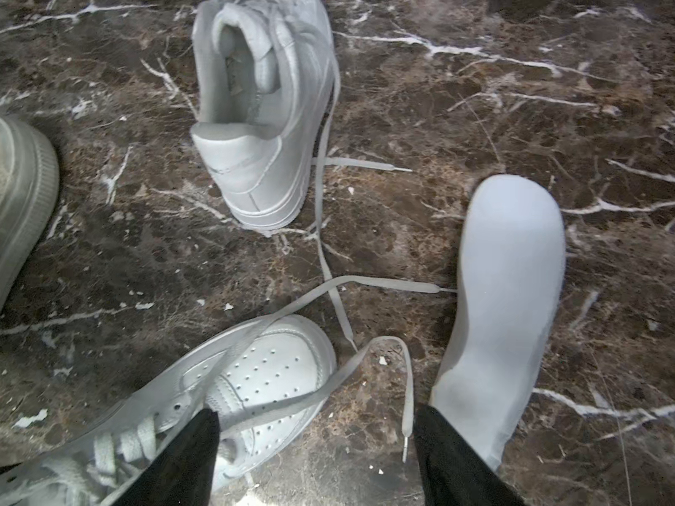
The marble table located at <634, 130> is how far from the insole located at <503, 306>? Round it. Roughly 9 in.
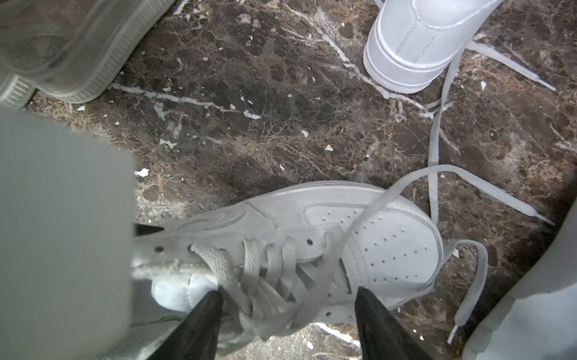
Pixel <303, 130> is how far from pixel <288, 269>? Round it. Roughly 5 in.
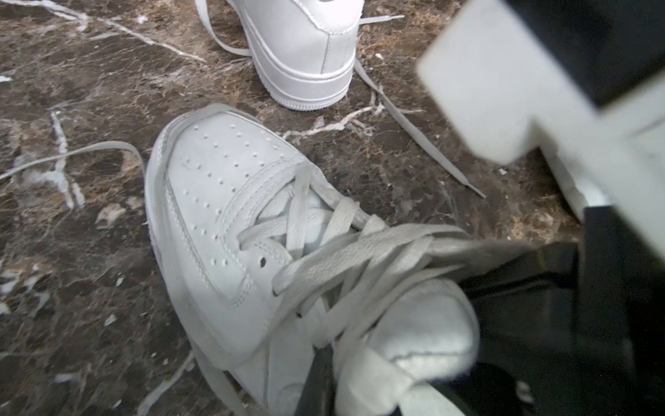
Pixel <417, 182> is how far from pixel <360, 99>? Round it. Roughly 3 in.
